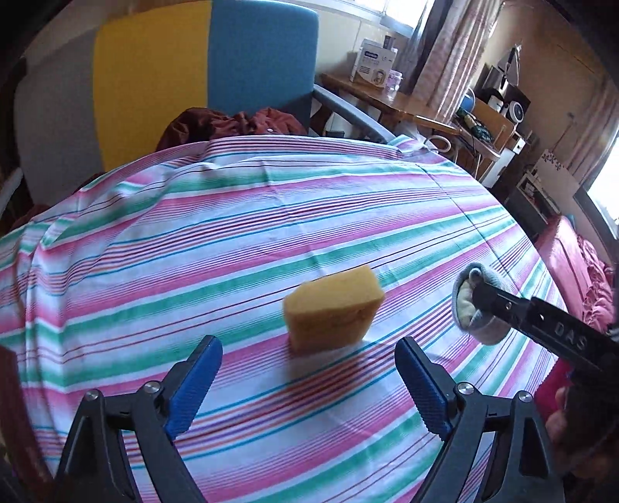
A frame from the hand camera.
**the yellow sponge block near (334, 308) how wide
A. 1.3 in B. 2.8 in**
B

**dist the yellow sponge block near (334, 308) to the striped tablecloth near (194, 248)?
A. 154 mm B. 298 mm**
A

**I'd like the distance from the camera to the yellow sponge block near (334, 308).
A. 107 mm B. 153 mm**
B

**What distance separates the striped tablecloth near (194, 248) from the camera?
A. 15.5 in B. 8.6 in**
B

